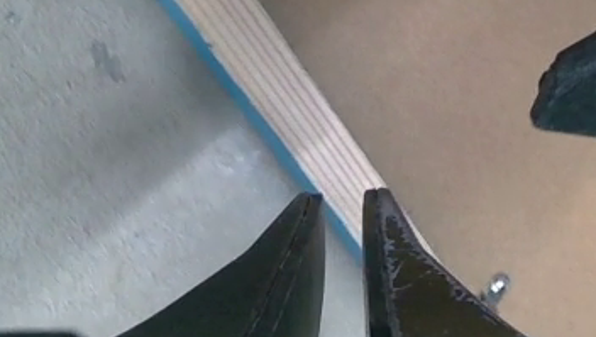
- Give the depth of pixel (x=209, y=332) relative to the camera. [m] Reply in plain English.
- Relative to the camera, pixel (x=209, y=332) sits at a depth of 0.081m.
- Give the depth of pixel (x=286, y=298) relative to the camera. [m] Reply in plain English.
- Relative to the camera, pixel (x=286, y=298) sits at a depth of 0.092m.
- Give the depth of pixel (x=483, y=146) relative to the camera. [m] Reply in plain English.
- Relative to the camera, pixel (x=483, y=146) sits at a depth of 0.202m.
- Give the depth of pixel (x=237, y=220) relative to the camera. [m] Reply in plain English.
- Relative to the camera, pixel (x=237, y=220) sits at a depth of 0.188m.
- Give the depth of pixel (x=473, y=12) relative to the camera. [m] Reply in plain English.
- Relative to the camera, pixel (x=473, y=12) sits at a depth of 0.188m.
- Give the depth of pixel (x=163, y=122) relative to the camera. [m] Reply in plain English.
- Relative to the camera, pixel (x=163, y=122) sits at a depth of 0.173m.
